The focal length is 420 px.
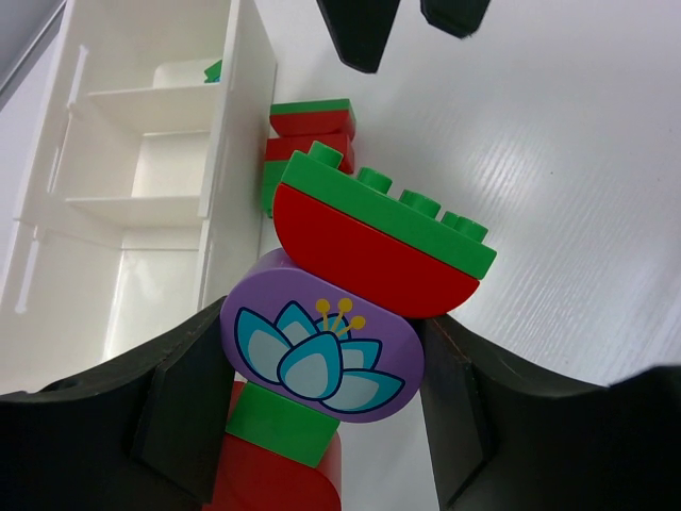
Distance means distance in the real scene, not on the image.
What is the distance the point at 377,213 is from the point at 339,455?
9.3cm

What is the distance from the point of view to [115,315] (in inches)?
13.55

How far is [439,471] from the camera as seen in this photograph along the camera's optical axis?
109 millimetres

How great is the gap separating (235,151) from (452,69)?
188mm

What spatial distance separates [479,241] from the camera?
12.0 cm

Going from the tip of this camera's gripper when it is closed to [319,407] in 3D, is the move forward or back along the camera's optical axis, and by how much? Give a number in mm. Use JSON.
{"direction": "back", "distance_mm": 22}

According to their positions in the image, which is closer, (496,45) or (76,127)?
(76,127)

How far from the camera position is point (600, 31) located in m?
0.318

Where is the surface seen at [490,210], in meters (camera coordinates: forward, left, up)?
(0.303, -0.106, 0.033)

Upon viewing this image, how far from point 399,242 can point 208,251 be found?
0.161m

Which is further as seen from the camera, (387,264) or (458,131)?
(458,131)

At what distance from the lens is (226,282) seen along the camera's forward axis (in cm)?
27.2

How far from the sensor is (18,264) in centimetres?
27.3

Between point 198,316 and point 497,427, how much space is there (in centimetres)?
9.0

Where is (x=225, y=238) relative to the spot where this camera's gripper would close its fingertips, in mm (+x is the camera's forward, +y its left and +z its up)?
(119, 70, 29)

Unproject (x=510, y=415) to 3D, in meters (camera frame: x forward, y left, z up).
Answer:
(0.062, -0.025, -0.024)

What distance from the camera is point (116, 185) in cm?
35.0

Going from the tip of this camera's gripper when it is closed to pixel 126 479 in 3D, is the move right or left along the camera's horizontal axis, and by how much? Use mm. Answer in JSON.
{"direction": "left", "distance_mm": 31}

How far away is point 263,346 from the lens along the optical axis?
122mm

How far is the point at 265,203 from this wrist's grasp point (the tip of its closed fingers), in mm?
178

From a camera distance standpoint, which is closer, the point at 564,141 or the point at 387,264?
the point at 387,264

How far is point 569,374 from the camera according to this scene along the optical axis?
0.268 meters

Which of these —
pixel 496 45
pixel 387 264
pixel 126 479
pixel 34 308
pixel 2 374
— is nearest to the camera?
pixel 126 479

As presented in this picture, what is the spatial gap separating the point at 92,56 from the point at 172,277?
184 mm

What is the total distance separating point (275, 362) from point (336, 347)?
0.062 feet

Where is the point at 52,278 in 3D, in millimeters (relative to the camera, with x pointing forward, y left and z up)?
(295, 209, -16)

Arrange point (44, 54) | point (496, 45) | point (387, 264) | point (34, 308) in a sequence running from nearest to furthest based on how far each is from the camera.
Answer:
point (387, 264), point (34, 308), point (496, 45), point (44, 54)
